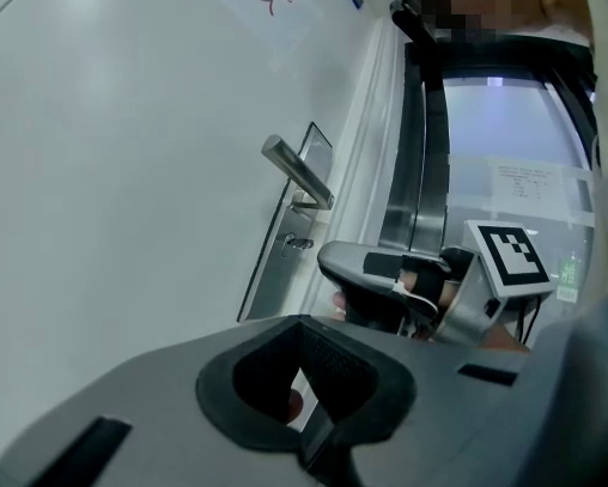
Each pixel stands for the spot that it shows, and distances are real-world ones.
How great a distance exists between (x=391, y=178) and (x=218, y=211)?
0.564 meters

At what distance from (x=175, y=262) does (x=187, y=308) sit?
0.058m

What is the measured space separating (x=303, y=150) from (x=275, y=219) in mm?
122

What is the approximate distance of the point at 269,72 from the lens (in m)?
0.188

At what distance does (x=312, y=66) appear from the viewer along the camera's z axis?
0.786 ft

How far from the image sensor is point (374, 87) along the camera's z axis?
0.358 metres

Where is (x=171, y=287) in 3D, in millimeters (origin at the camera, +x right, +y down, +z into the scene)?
(-142, 50, 166)

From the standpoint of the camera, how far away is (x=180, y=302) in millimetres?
176

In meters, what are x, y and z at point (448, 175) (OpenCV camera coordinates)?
(0.552, -0.249, 0.561)

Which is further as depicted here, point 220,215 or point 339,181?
point 339,181

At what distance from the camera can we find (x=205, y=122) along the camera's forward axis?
153 mm

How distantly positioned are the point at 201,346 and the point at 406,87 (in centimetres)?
110.4

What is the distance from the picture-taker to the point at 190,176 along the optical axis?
0.159 metres

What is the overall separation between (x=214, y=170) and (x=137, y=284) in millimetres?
146

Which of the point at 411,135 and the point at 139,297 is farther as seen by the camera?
the point at 411,135

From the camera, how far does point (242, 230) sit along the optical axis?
0.221m

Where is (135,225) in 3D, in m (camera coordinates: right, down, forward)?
(-0.156, -0.014, 0.129)

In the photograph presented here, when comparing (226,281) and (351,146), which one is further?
(351,146)

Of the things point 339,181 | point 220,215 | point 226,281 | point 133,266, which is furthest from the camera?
point 339,181

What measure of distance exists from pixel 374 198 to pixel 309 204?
193 mm

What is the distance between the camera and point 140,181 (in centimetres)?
12.4

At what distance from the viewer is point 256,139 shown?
0.671 ft

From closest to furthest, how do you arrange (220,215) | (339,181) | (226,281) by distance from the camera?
1. (220,215)
2. (226,281)
3. (339,181)
